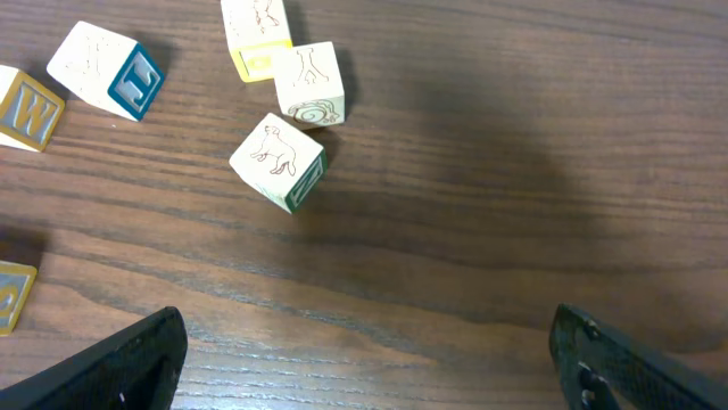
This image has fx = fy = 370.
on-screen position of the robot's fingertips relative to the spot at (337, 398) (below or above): Above.
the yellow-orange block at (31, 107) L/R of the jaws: Left.
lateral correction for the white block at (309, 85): Left.
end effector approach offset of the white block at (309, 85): 4 inches.
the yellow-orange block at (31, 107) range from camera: 7 inches.
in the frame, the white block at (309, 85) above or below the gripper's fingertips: Above.
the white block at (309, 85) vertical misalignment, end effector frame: Up 2 inches.
